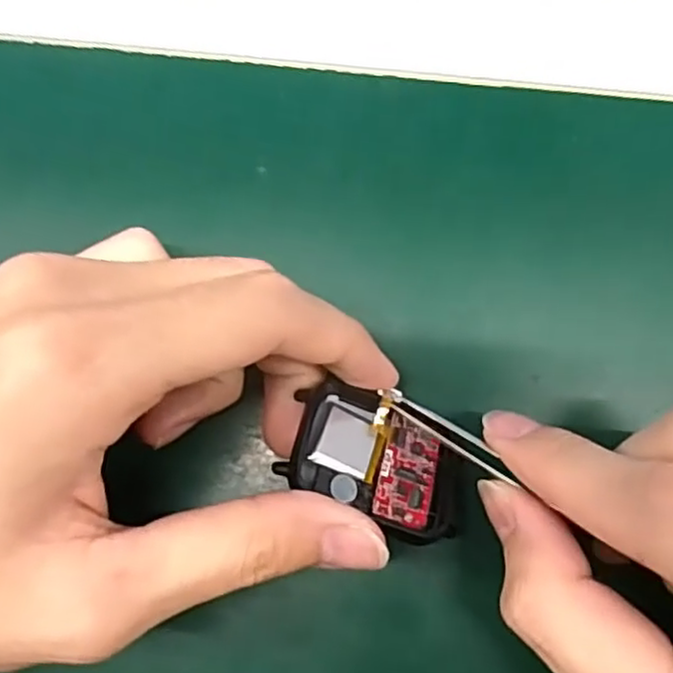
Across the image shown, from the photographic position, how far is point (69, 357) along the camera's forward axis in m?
0.125

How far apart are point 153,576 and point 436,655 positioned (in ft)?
0.280

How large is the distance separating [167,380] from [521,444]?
0.276 feet

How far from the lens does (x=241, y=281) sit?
0.147m

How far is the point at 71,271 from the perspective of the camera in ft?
0.473

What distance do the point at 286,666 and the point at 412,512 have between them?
0.191 ft

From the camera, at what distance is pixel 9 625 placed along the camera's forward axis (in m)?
0.135

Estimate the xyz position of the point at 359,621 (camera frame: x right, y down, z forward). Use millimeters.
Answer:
(6, 79, 186)

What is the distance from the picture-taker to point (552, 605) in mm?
143

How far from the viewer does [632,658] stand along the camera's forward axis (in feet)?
0.446

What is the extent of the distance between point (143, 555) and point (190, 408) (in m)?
0.046

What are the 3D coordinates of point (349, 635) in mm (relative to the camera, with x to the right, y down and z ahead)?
(4, 83, 186)

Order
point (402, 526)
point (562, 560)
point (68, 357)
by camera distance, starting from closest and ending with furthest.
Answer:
point (68, 357), point (562, 560), point (402, 526)

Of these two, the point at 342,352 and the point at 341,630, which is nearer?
the point at 342,352

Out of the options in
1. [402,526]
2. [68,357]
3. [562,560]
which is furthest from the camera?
[402,526]

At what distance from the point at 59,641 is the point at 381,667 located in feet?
0.289

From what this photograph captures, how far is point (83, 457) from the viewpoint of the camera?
13.3 centimetres

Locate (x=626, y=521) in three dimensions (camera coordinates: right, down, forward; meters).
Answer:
(0.056, 0.036, 0.131)

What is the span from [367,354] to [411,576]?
0.065m

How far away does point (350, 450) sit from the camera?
0.177m

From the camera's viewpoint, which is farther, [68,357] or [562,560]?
[562,560]

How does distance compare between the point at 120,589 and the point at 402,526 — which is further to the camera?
the point at 402,526

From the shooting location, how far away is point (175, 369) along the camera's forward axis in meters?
0.137
